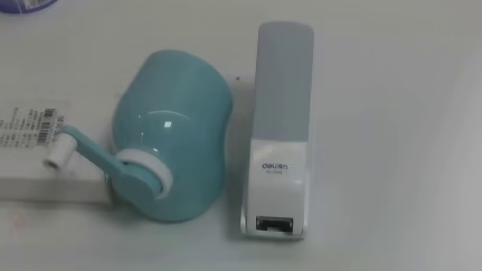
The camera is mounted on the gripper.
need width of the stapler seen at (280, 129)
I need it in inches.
roughly 1.4 inches

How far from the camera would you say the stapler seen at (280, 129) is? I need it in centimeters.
Its depth is about 40.8 centimeters.

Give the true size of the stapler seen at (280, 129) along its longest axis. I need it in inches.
I'd put the stapler seen at (280, 129) at 5.6 inches.

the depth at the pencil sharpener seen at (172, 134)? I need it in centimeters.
That's 38.7 centimeters.

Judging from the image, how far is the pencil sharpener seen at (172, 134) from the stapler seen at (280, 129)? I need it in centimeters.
It comes to 6.5 centimeters.

